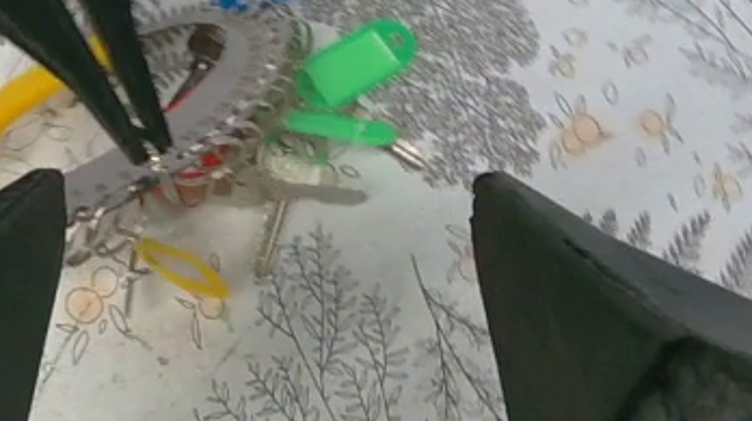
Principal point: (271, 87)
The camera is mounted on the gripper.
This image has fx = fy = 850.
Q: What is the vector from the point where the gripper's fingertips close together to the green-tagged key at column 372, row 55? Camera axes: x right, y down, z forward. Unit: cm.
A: (3.7, -3.0, 15.8)
